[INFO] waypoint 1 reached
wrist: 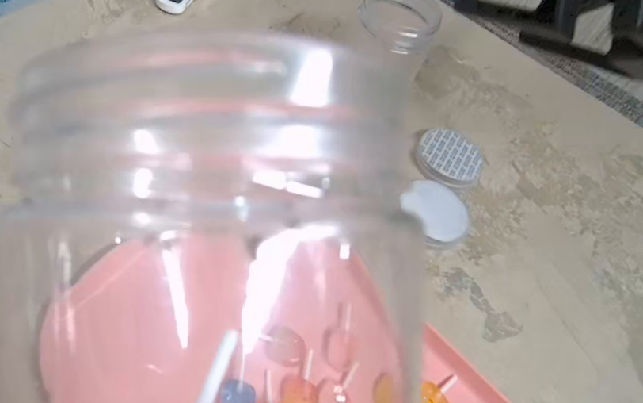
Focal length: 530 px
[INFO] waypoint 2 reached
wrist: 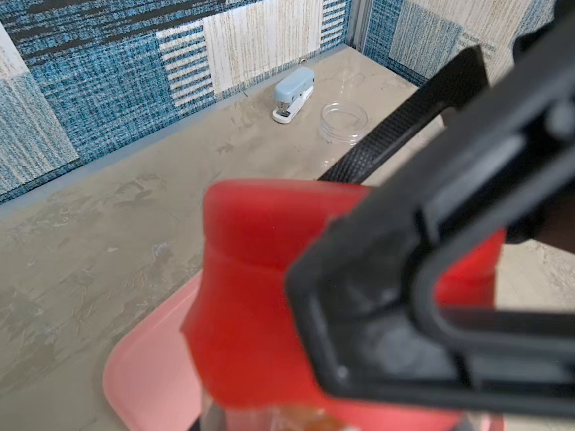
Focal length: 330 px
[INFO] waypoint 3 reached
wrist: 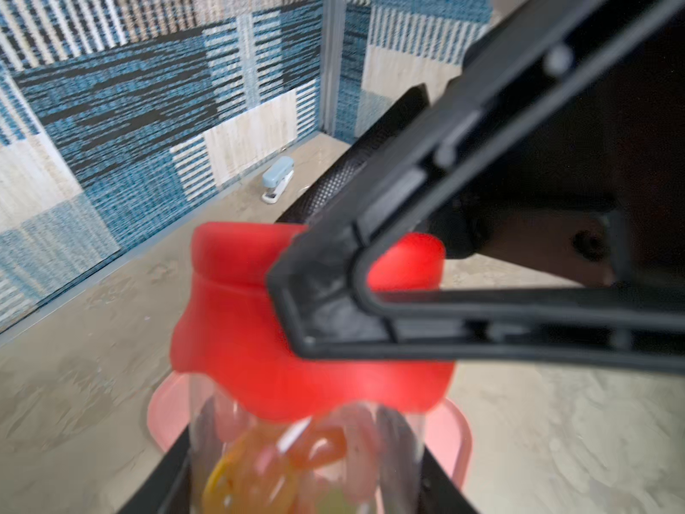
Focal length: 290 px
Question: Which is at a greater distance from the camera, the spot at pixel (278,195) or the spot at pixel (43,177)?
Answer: The more distant is the spot at pixel (278,195).

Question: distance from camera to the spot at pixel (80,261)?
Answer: Estimated at 396 millimeters.

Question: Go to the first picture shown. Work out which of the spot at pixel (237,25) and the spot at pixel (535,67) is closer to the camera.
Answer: The spot at pixel (237,25) is nearer.

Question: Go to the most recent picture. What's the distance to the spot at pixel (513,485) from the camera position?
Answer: 315 millimeters from the camera.

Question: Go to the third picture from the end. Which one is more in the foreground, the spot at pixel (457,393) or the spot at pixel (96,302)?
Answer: It's the spot at pixel (96,302).

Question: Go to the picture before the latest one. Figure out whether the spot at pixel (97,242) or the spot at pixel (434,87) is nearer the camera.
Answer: That would be the spot at pixel (434,87).

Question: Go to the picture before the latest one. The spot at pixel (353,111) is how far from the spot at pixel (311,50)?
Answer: Estimated: 188 millimeters.

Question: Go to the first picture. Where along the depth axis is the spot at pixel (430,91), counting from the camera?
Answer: 538 millimeters.

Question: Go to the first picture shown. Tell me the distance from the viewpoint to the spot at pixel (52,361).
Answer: Looks like 56 millimeters.

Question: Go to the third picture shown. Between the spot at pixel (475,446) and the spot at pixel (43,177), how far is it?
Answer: Best guess: 592 millimeters.

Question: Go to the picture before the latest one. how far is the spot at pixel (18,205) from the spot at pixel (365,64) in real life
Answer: That's roughly 562 millimeters.

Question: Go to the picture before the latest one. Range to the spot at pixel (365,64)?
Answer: Roughly 627 millimeters from the viewpoint.

